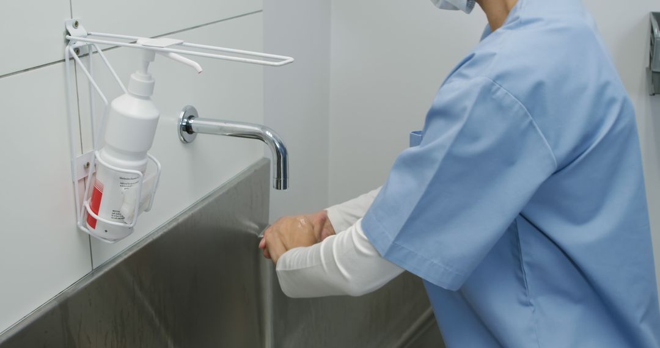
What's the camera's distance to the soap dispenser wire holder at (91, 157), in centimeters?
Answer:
135.7 centimeters.
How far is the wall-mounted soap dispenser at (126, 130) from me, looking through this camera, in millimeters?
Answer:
1275 millimeters.
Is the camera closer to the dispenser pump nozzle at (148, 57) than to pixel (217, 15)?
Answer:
Yes.
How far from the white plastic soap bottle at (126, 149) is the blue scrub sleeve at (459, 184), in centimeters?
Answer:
41.6 centimeters.
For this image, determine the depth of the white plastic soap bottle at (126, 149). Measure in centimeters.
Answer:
128.7 centimeters.
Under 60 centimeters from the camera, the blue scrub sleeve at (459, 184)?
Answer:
No.
